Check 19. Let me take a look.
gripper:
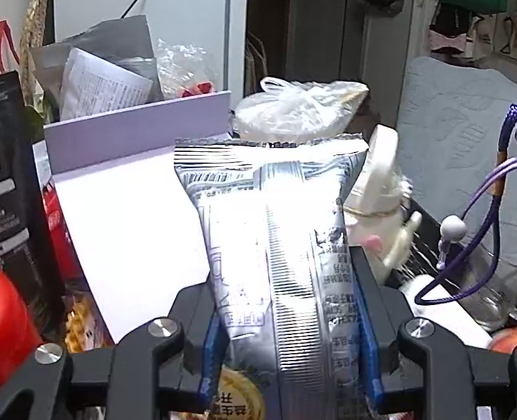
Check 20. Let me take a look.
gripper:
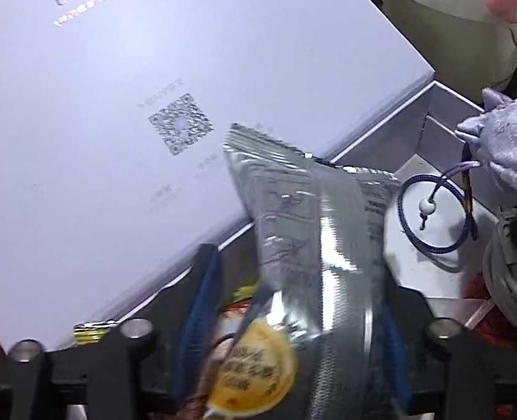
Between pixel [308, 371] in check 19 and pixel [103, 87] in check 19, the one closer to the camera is pixel [308, 371] in check 19.
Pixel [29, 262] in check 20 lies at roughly 13 centimetres from the camera.
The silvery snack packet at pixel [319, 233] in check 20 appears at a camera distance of 10 centimetres.
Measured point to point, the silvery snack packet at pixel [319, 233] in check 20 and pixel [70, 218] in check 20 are 9 centimetres apart.
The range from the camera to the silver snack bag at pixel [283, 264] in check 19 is 9 centimetres.
